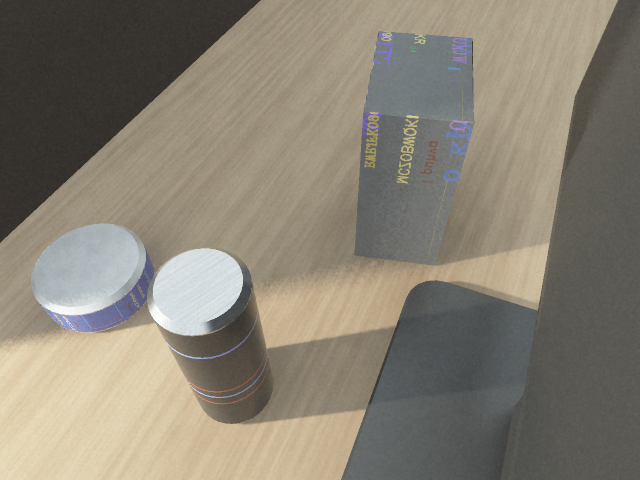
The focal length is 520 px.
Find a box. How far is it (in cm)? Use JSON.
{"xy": [413, 144], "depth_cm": 33.0}
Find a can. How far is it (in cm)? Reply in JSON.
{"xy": [93, 277], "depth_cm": 38.3}
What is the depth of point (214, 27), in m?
0.900
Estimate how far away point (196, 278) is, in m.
0.261
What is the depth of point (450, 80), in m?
0.335
